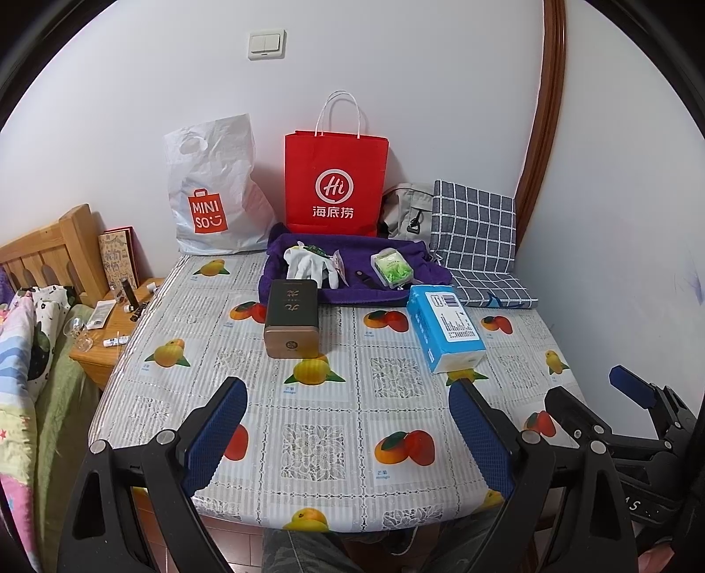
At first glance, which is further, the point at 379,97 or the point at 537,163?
the point at 537,163

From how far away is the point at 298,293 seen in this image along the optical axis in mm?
430

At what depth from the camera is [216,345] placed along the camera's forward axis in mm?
409

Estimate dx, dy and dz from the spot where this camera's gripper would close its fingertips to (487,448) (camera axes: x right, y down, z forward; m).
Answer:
(0.049, 0.015, -0.054)

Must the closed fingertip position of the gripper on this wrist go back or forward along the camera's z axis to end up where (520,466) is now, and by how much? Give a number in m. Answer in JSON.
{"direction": "back", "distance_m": 0.070}

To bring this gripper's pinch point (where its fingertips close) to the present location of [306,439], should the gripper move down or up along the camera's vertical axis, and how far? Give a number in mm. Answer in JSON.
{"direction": "down", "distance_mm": 137}

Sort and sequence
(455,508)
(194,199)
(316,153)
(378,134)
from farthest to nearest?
(378,134)
(316,153)
(194,199)
(455,508)

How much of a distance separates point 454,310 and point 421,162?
0.46 m

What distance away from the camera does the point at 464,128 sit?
1.935 feet

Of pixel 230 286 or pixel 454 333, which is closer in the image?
pixel 454 333

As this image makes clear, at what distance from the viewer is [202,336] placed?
1.376 ft

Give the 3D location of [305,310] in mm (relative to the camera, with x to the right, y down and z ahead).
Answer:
(-64, 5, 404)

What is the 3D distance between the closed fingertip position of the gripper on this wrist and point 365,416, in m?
0.25

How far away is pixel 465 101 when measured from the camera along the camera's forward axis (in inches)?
20.96

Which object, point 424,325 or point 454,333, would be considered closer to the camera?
point 454,333

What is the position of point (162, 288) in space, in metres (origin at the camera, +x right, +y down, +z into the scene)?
(-0.409, -0.039, 0.494)

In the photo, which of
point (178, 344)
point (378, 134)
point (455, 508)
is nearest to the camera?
point (455, 508)

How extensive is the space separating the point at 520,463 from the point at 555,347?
0.60m

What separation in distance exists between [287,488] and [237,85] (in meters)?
0.82

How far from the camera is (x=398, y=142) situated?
2.031 ft

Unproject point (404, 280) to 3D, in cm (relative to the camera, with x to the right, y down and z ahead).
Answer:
(10.9, -5.0, 51.8)

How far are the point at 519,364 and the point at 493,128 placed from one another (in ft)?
2.15

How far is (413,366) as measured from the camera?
42.6 cm

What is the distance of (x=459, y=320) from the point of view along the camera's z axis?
16.92 inches

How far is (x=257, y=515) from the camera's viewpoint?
0.23m

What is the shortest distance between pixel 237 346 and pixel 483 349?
39.9 cm

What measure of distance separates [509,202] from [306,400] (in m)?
0.69
